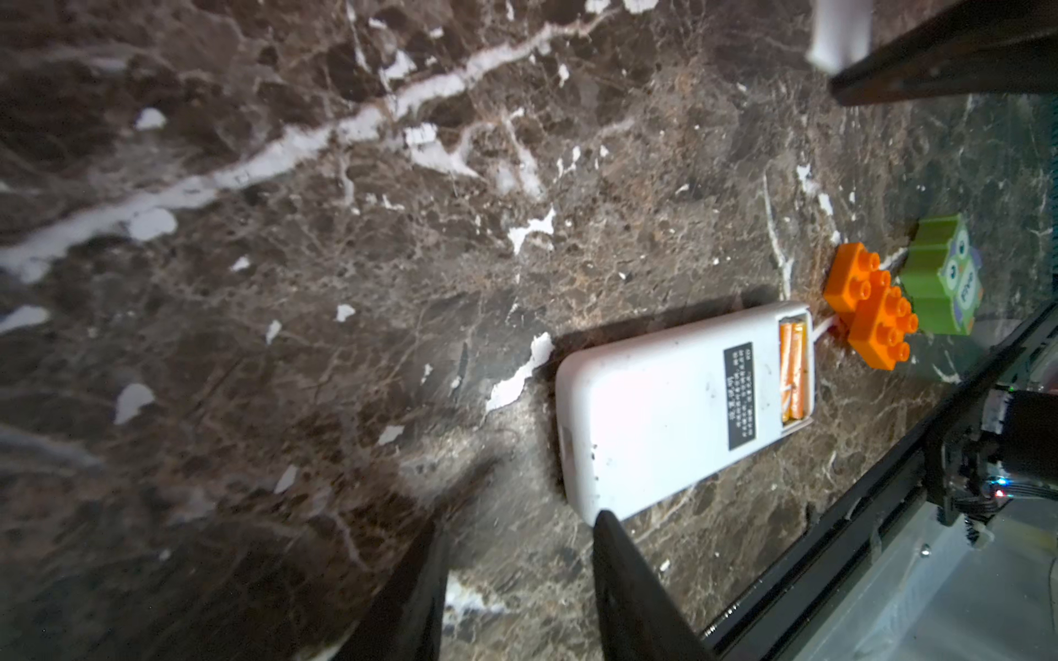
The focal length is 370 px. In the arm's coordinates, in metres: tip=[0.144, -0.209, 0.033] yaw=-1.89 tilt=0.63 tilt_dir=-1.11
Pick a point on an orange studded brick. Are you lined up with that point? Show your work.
Orange studded brick: at (869, 309)
Where the gripper would land, going straight down: (477, 491)
Offset right in the image ≈ 0.209 m
Offset up in the image ≈ 0.051 m
Image right, in the arm's axes = (cos(yaw), sin(yaw)) = (cos(-1.89), sin(-1.89)) = (-0.314, -0.949)
Image up, in the arm's axes = (-sin(yaw), cos(yaw)) = (0.949, -0.314)
Move = offset right * image right + offset up * image up = 0.209 * (-0.314, -0.949) + 0.051 * (0.949, -0.314) = (-0.017, -0.214) m
Goal = tip + move = (0.144, -0.209) + (-0.017, -0.214) = (0.127, -0.423) m
Distance to move = sqrt((-0.017)^2 + (-0.214)^2) = 0.215 m
Lined up (within 0.02 m)? 0.215 >= 0.02, so no
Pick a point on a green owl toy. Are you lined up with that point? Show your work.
Green owl toy: at (944, 280)
Where the gripper would land, going straight down: (477, 491)
Offset right in the image ≈ 0.297 m
Offset up in the image ≈ 0.068 m
Image right, in the arm's axes = (cos(yaw), sin(yaw)) = (cos(-1.89), sin(-1.89)) = (-0.314, -0.949)
Image up, in the arm's axes = (-sin(yaw), cos(yaw)) = (0.949, -0.314)
Move = offset right * image right + offset up * image up = 0.297 * (-0.314, -0.949) + 0.068 * (0.949, -0.314) = (-0.029, -0.303) m
Goal = tip + move = (0.144, -0.209) + (-0.029, -0.303) = (0.115, -0.512) m
Distance to move = sqrt((-0.029)^2 + (-0.303)^2) = 0.304 m
Lined up (within 0.02 m)? 0.304 >= 0.02, so no
